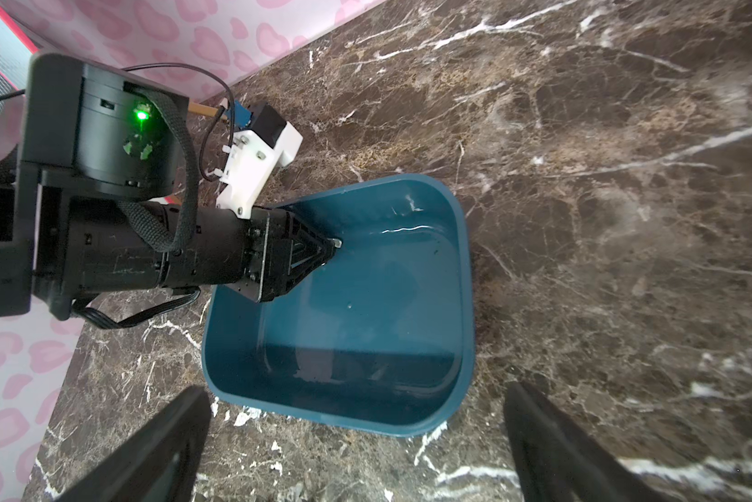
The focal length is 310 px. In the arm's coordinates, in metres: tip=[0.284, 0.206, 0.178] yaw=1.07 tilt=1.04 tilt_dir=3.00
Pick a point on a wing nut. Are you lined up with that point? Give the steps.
Wing nut: pixel (337, 241)
Where the gripper would land if lowered straight down: (444, 403)
Gap right in the picture ≈ -0.107 m
Gap up in the picture ≈ 0.137 m
Picture right, in the arm's axes = (cos(yaw), sin(yaw)) = (cos(1.07), sin(1.07)) = (0.480, 0.877)
Picture up, in the arm's axes = (-sin(yaw), cos(yaw)) = (-0.877, 0.480)
Move = gap right * picture right + gap up * picture up = -0.107 * (0.480, 0.877) + 0.137 * (-0.877, 0.480) = (-0.172, -0.028) m
Goal = tip + move = (0.284, 0.206) + (-0.172, -0.028) = (0.112, 0.178) m
Distance to move = sqrt((-0.172)^2 + (-0.028)^2) = 0.174 m
Lined up (within 0.02 m)? 0.174 >= 0.02, so no
